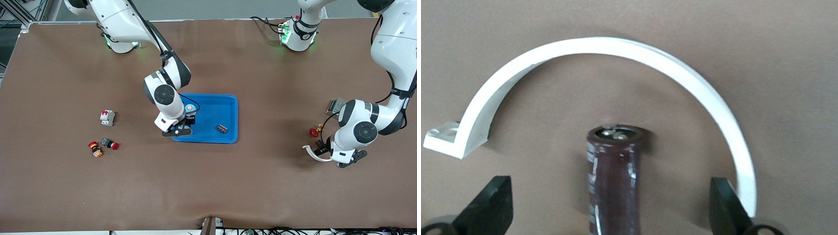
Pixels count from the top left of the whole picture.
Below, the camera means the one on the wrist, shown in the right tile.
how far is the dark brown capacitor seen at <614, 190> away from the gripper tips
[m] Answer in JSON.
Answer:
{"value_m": 0.004}
